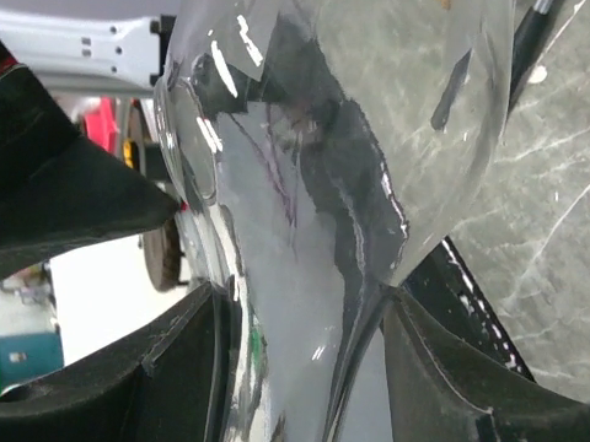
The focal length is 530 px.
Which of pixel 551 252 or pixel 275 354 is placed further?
pixel 551 252

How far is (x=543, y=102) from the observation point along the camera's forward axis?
314mm

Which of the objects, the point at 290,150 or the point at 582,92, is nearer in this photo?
the point at 290,150

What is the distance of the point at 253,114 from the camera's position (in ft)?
0.359

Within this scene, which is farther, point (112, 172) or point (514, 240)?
point (514, 240)

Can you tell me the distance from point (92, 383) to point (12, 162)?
17.4 centimetres

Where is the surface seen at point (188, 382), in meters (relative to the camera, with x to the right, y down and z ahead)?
(-0.021, 0.032, 0.105)

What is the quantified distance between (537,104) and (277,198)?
0.869ft

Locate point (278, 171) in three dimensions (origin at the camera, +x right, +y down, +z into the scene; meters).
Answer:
(-0.003, -0.010, 0.111)

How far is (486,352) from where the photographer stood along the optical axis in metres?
0.366

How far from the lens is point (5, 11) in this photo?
0.491 meters

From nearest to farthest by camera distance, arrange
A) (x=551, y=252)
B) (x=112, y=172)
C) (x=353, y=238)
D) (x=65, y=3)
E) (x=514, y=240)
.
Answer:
(x=353, y=238)
(x=112, y=172)
(x=551, y=252)
(x=514, y=240)
(x=65, y=3)

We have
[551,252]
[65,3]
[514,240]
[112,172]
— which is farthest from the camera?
[65,3]

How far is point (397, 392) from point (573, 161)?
250 millimetres

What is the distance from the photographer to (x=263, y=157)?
0.110 m

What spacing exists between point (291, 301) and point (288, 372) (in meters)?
0.016

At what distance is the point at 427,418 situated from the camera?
2.95 inches

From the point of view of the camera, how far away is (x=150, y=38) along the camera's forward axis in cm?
48.5

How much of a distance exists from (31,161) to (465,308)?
295 millimetres

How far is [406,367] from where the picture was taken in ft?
0.307

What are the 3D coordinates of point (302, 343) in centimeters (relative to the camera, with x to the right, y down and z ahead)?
(0.2, 2.6, 11.4)

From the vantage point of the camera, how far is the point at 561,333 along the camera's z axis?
0.313 meters

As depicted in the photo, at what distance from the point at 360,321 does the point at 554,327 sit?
0.832 feet
